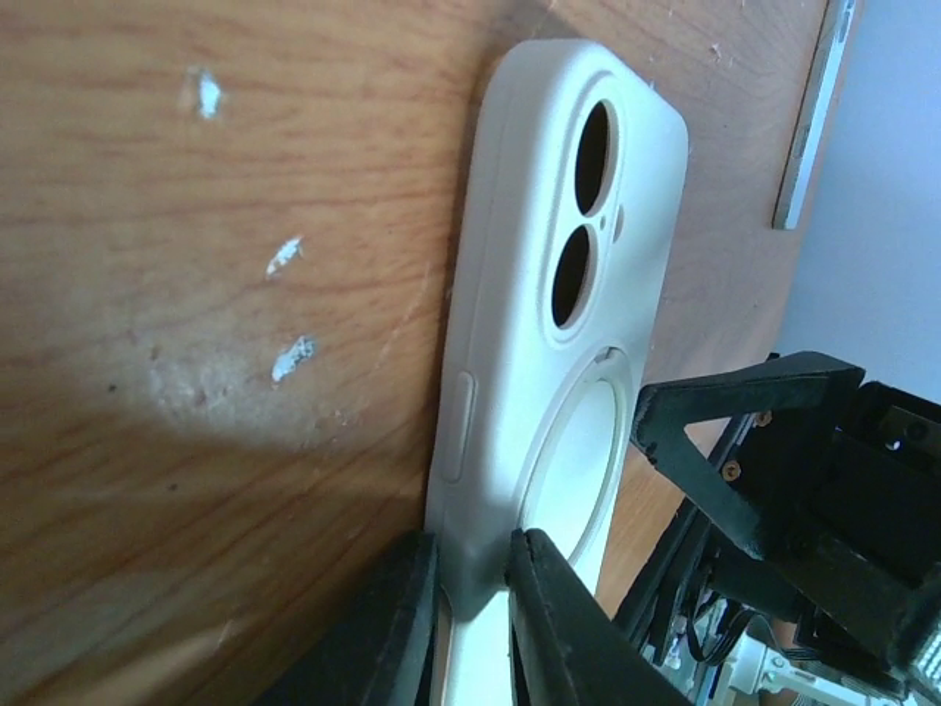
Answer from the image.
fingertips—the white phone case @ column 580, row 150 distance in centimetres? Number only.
6.7
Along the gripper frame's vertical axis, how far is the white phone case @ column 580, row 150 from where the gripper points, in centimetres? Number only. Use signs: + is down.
-6.3
